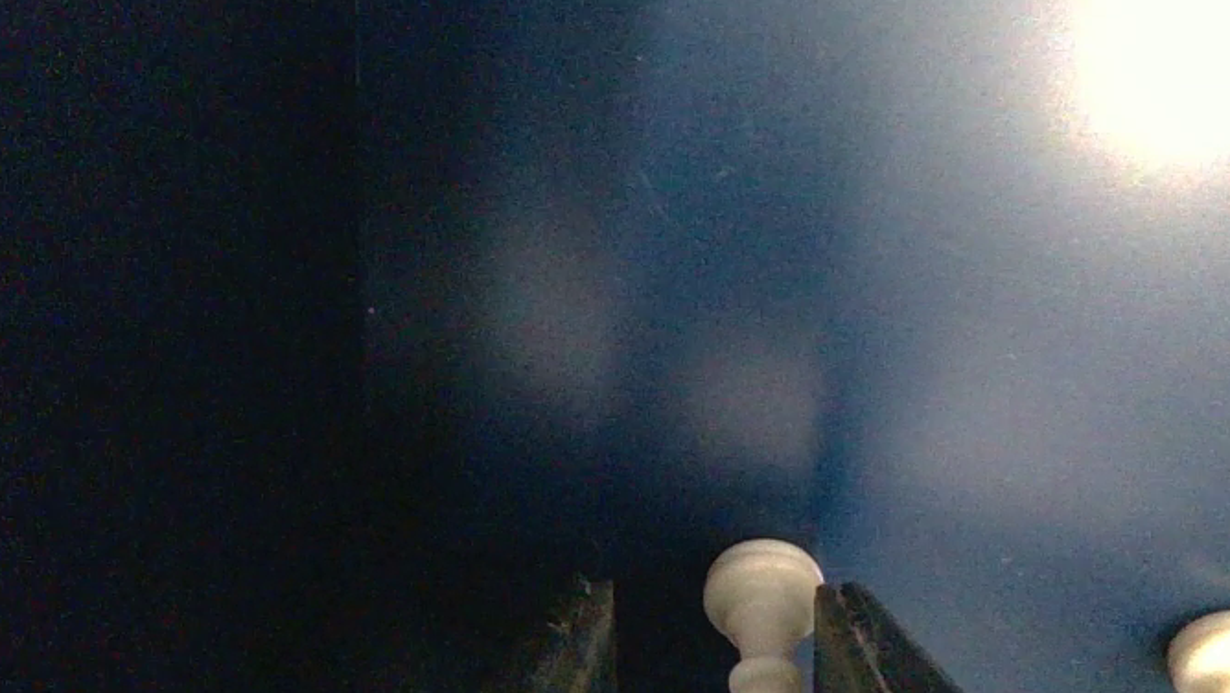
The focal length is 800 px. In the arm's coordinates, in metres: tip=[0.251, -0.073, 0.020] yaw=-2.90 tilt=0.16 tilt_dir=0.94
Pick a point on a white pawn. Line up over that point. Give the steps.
White pawn: pixel (761, 579)
Where the gripper would land: (715, 604)
Gap right in the image ≈ 0.006 m
Gap up in the image ≈ 0.002 m
Image right, in the arm's axes = (cos(yaw), sin(yaw)) = (cos(-2.90), sin(-2.90)) = (-0.971, -0.239)
Image up, in the arm's axes = (-sin(yaw), cos(yaw)) = (0.239, -0.971)
Move = gap right * image right + gap up * image up = 0.006 * (-0.971, -0.239) + 0.002 * (0.239, -0.971) = (-0.005, -0.003) m
Goal = tip + move = (0.251, -0.073) + (-0.005, -0.003) = (0.246, -0.076) m
Length of the move = sqrt((-0.005)^2 + (-0.003)^2) = 0.006 m
Lined up to begin with (within 0.02 m)? 0.006 < 0.02, so yes
